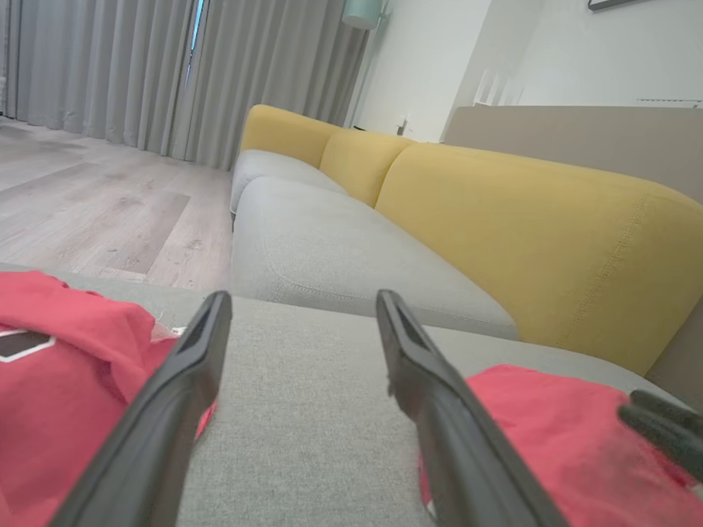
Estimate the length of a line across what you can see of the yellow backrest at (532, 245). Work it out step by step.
True span ≈ 109.9 cm
Opposite edges: (377, 201), (701, 293)
Span in pixels = √((701 - 377)² + (293 - 201)²) = 337 px
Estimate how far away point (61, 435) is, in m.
0.167
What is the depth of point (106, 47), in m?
2.962
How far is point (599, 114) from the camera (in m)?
1.049
